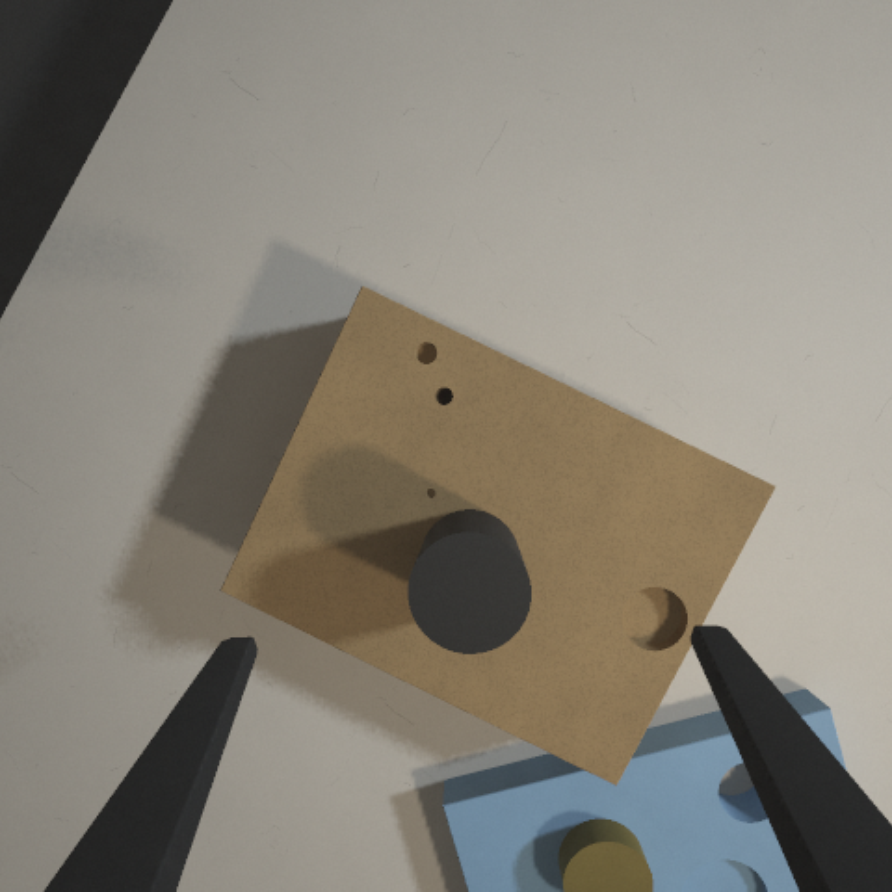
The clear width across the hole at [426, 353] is 0.010 m.
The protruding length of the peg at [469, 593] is 0.051 m.
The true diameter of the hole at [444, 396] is 0.008 m.
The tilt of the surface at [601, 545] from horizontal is 0 degrees.
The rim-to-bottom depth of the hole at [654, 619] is 0.008 m.
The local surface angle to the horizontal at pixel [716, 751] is 0 degrees.
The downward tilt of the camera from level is 86 degrees.
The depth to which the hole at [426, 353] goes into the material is 0.007 m.
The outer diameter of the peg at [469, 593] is 0.047 m.
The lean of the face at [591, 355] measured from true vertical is 90 degrees.
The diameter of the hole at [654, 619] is 0.031 m.
